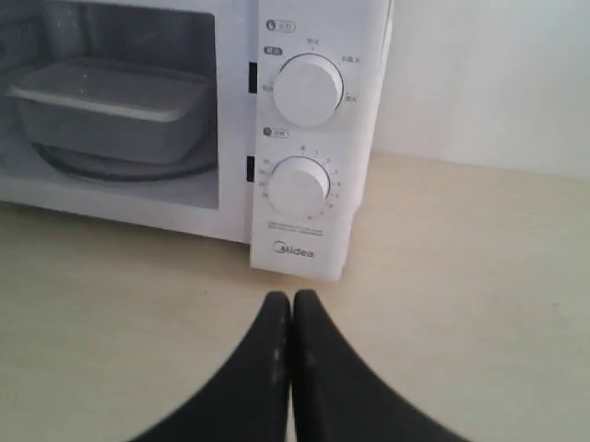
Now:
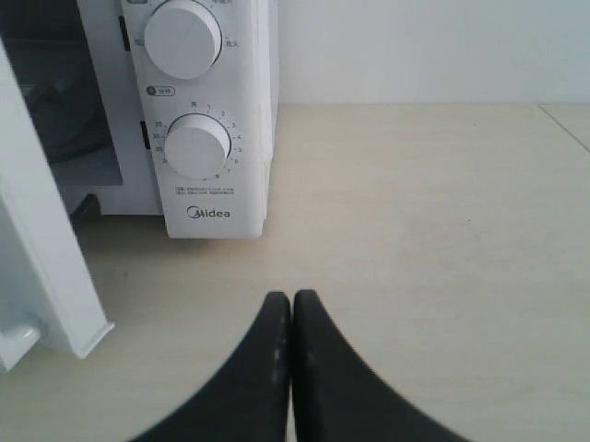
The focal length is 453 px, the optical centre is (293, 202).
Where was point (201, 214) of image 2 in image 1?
[286, 250]
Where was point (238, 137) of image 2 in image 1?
[337, 184]
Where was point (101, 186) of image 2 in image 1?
[198, 208]
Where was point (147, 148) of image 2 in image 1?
[249, 181]
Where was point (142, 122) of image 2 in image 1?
[250, 156]
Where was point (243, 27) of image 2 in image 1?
[365, 85]
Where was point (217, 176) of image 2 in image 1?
[309, 217]
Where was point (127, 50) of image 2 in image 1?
[253, 92]
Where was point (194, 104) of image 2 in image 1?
[303, 148]
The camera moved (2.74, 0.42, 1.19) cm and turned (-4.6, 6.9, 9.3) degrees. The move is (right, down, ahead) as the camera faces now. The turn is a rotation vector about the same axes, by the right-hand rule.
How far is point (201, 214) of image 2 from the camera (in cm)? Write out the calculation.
In image 1: (286, 250)
Lens distortion: small
With the camera's turn undone = (286, 250) rotated by (4.6, -6.9, -9.3) degrees = (236, 219)
Disparity in x = 236 - 201 = 35 px
Pixels from centre = 236 - 293 = -57 px
Depth = (focal length * move right - pixels from centre * move ahead) / disparity = (453 * 2.74 - (-57) * 1.19) / 35 = (1241.22 - (-67.83)) / 35 = 1309.05 / 35 = 37.4 cm
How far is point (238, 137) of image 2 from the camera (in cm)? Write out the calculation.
In image 1: (337, 184)
Lens distortion: small
With the camera's turn undone = (337, 184) rotated by (4.6, -6.9, -9.3) degrees = (276, 145)
Disparity in x = 276 - 238 = 38 px
Pixels from centre = 276 - 293 = -17 px
Depth = (focal length * move right - pixels from centre * move ahead) / disparity = (453 * 2.74 - (-17) * 1.19) / 38 = (1241.22 - (-20.23)) / 38 = 1261.45 / 38 = 33.2 cm
